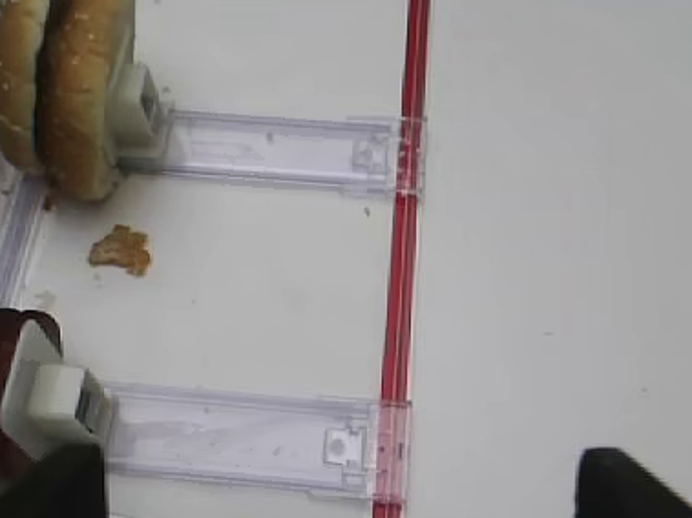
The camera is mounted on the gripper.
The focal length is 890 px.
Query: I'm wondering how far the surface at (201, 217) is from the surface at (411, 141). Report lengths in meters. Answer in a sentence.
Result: The distance from the surface at (411, 141) to the surface at (201, 217) is 0.101 m.
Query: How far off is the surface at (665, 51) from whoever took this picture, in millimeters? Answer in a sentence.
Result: From the viewpoint of this photo, the surface at (665, 51) is 431 mm away.
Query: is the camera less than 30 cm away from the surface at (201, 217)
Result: no
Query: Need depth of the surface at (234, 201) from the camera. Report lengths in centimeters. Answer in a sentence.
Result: The distance between the lens and the surface at (234, 201) is 39.0 cm.
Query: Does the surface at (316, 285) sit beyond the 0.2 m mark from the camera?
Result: yes
